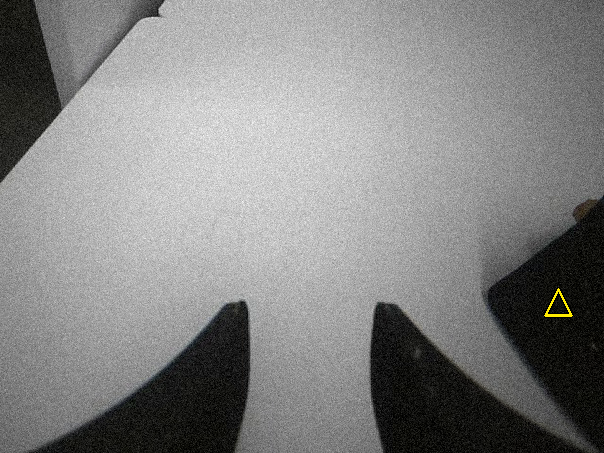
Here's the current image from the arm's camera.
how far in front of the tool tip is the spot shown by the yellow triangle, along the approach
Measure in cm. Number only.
18.5
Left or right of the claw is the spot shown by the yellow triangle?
right
